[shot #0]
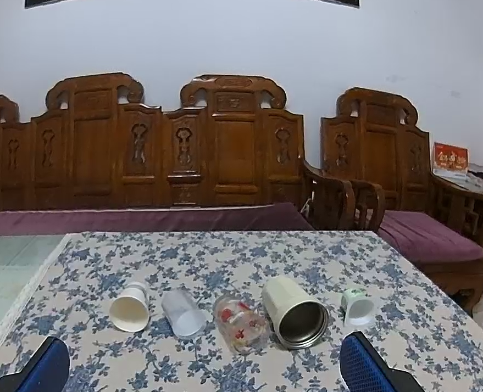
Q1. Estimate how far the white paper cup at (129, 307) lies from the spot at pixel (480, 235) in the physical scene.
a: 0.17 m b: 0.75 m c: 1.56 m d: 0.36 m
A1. c

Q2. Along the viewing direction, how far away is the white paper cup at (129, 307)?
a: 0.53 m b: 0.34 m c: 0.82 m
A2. a

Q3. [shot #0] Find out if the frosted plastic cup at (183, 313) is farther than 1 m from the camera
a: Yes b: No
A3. b

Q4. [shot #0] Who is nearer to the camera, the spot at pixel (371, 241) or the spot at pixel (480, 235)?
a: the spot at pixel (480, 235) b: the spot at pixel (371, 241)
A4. b

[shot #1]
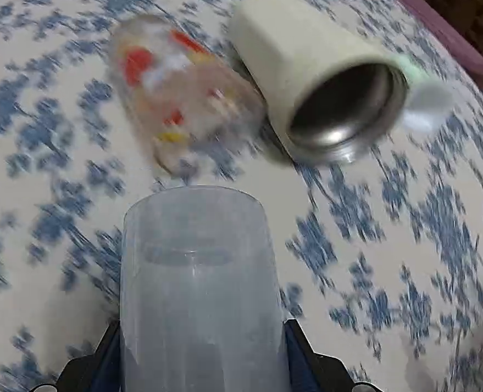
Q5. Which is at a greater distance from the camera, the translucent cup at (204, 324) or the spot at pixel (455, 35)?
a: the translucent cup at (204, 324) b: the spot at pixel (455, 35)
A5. b

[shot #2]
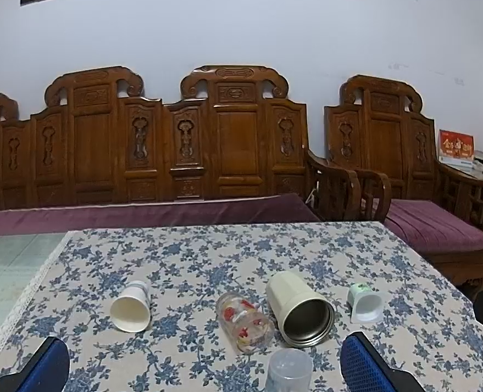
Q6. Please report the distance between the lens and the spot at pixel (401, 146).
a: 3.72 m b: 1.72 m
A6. b

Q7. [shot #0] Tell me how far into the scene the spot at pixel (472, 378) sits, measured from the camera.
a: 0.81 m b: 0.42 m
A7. b

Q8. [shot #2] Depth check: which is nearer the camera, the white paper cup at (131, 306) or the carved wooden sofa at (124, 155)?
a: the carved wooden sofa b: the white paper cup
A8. b

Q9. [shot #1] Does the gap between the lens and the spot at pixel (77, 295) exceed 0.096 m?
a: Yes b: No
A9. a

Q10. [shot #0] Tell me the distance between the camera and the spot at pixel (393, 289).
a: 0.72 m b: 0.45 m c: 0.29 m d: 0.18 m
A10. a

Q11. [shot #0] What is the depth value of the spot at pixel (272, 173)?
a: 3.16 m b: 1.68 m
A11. b

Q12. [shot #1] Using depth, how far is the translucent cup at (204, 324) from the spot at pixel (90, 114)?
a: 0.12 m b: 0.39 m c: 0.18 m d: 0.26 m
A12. c

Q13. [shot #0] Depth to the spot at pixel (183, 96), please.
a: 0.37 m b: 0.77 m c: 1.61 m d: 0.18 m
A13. c

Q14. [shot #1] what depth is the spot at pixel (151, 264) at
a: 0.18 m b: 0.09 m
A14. b

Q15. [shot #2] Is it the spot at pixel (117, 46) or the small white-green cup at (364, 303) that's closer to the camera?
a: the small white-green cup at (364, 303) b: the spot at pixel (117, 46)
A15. a

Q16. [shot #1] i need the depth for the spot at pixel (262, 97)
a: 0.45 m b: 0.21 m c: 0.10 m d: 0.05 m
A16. b

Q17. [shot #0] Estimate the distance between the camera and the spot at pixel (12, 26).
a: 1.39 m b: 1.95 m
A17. a

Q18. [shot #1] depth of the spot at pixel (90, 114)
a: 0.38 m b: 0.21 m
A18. b

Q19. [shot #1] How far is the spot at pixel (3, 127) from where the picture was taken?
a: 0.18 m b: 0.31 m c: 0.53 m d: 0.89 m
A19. a

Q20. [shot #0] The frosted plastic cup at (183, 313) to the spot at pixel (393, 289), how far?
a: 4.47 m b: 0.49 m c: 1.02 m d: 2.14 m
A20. b

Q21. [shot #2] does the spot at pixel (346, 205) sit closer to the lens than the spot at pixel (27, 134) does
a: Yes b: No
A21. a

